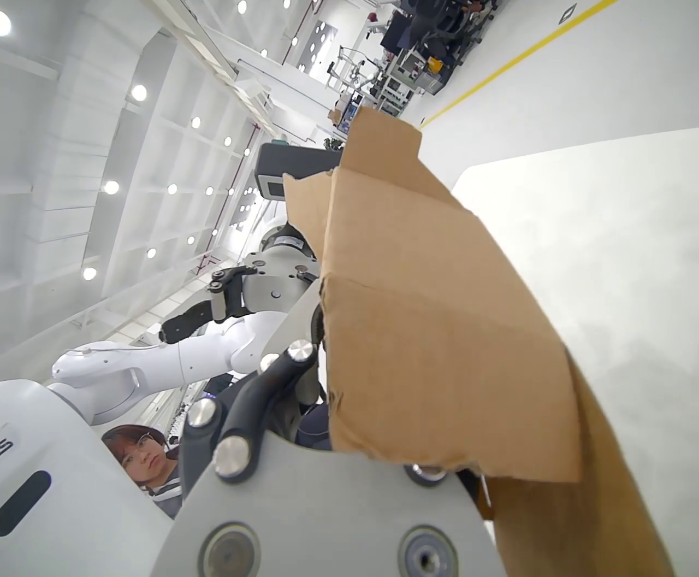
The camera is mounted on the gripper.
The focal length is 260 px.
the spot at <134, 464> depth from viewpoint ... 74 centimetres
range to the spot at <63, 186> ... 326 centimetres
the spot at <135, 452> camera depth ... 76 centimetres
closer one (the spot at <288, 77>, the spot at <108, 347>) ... the spot at <108, 347>
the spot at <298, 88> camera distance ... 470 centimetres
